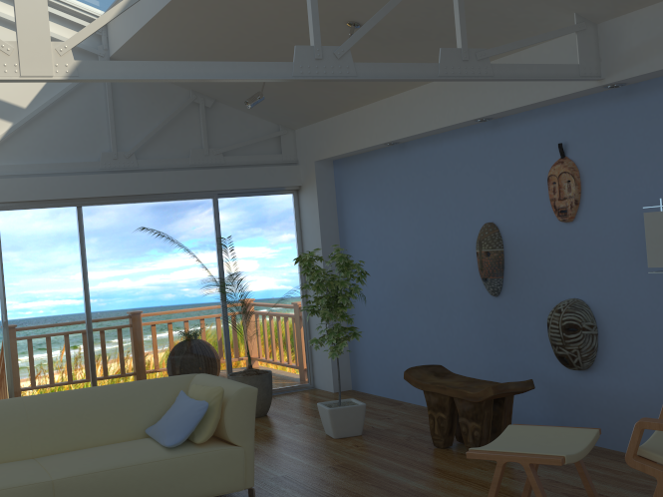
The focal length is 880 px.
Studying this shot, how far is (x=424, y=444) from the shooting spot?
611 cm

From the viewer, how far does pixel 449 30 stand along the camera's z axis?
573 centimetres

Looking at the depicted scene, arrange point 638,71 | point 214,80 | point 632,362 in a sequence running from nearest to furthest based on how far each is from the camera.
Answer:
point 214,80
point 638,71
point 632,362

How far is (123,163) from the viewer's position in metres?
7.85

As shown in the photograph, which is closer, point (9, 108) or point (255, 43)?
point (255, 43)

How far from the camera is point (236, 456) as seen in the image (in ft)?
16.3

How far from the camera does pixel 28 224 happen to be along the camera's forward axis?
7.47 m

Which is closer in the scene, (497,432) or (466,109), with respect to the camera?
(497,432)

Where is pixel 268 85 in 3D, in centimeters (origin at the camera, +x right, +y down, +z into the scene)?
(-54, -140, 757)

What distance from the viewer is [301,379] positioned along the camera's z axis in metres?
8.73

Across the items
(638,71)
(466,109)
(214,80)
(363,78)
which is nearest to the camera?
(214,80)

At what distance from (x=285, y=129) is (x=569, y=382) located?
3.94 m

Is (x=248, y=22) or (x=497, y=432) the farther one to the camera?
(x=248, y=22)

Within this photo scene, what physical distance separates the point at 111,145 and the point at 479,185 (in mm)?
3327

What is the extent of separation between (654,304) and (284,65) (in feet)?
8.58

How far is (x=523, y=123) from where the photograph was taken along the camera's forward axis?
20.1 feet

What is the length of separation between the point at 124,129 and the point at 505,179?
3542 millimetres

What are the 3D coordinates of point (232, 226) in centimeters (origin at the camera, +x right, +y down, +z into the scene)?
(-95, -22, 843)

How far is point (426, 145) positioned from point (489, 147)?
30.5 inches

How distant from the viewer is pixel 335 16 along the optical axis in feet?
19.4

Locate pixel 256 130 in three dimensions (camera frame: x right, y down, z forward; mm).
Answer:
(-727, -1147, 8557)

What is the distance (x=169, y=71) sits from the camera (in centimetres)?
399

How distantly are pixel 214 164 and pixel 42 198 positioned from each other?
165cm
